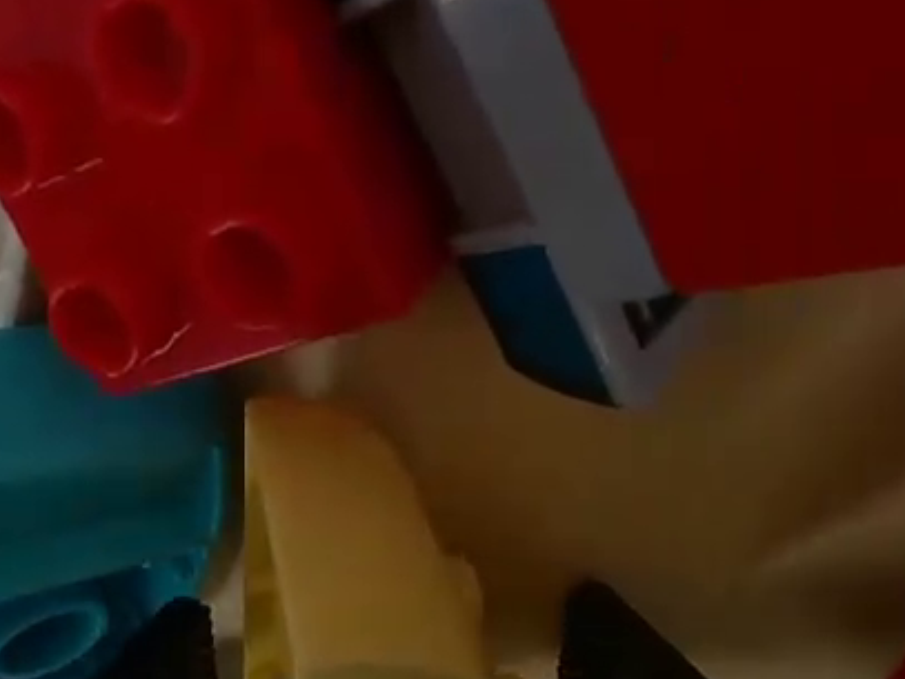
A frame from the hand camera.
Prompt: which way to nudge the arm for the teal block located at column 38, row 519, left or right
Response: Left.

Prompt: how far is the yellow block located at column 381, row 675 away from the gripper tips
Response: Roughly 26 mm.

